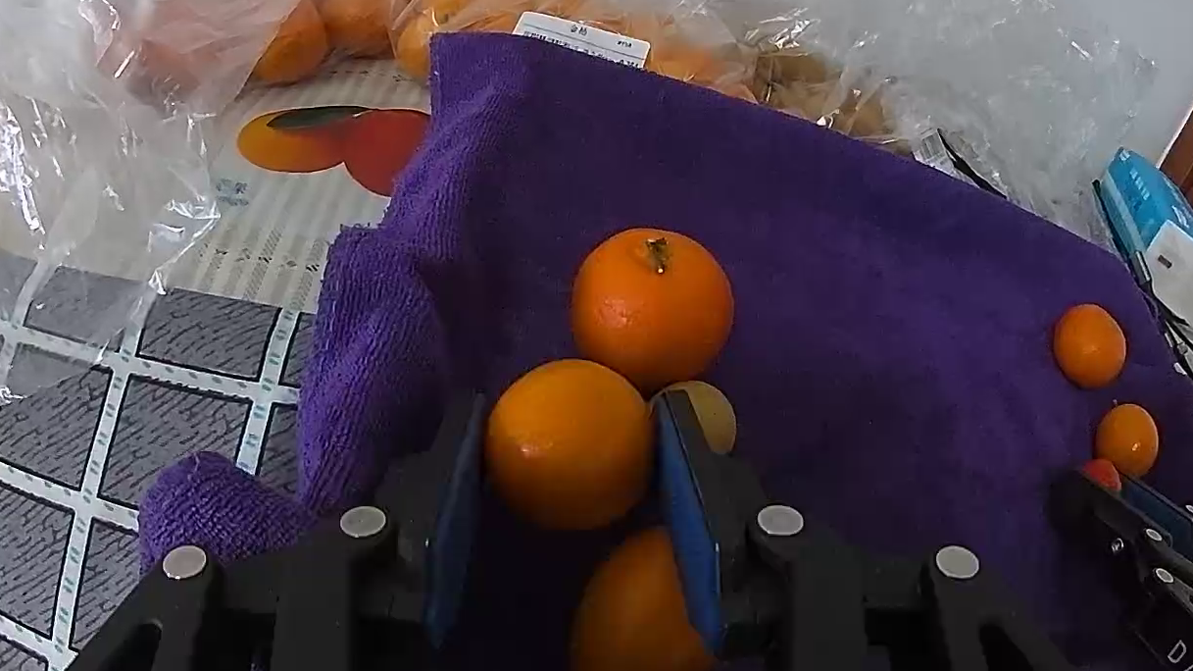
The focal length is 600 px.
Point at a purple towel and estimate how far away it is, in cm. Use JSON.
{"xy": [902, 397], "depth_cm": 17.2}
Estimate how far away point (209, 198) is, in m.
0.12
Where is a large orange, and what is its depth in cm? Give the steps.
Location: (652, 296)
Edges: (582, 262), (721, 348)
Size in pixels = sqrt((721 - 582)^2 + (348 - 262)^2) = 163 px
Actual size ≈ 4.0 cm
Depth = focal length * actual size / size in pixels = 600 * 4.0 / 163 = 14.7 cm
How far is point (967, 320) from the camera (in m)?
0.21
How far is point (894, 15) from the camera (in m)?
0.27
